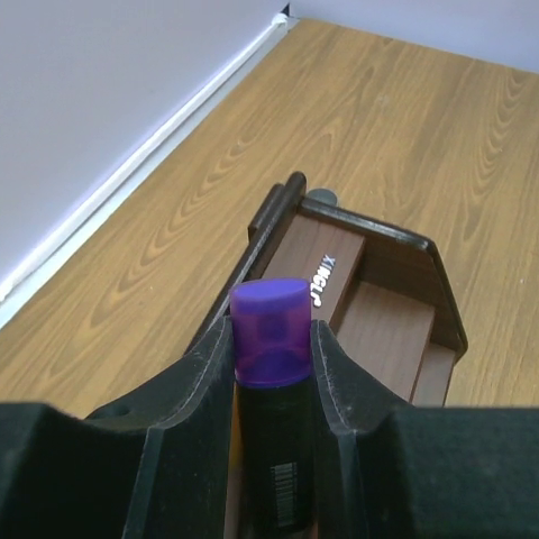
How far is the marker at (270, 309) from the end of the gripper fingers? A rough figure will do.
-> 21 mm
